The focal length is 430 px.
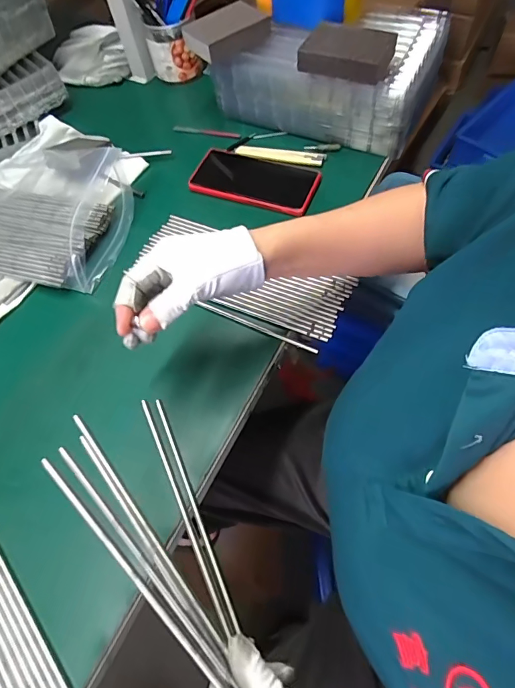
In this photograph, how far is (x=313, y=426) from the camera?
54.3cm

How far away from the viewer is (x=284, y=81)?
0.54 meters

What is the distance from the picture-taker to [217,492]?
1.746 ft

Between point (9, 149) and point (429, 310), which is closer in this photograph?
point (429, 310)

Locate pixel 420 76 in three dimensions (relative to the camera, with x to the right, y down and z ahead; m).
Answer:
(0.197, -0.324, 0.506)

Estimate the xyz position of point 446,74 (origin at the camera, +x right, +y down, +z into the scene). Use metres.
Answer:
(0.734, -1.053, 1.630)

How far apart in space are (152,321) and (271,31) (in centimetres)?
48.8

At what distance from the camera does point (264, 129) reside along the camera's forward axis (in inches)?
24.66

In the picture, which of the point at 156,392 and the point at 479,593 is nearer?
the point at 479,593

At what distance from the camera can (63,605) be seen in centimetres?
36.6

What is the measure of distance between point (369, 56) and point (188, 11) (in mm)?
320

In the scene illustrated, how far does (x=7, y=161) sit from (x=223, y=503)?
1.846 ft

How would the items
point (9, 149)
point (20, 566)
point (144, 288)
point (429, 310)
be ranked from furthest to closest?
point (9, 149) > point (20, 566) > point (144, 288) > point (429, 310)

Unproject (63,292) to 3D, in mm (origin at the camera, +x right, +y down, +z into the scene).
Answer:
(-231, -62, 512)

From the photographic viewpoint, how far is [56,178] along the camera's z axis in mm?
584

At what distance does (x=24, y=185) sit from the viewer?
585 mm

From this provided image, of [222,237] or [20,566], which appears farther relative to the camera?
[20,566]

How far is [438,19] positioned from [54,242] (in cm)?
57.1

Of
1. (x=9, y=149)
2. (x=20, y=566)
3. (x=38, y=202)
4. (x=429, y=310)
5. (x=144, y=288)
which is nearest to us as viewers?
(x=429, y=310)

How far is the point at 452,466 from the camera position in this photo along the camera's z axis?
21.2 cm

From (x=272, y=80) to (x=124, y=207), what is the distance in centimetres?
25.4

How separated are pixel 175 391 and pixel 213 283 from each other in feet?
0.57

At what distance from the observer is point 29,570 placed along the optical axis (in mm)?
380
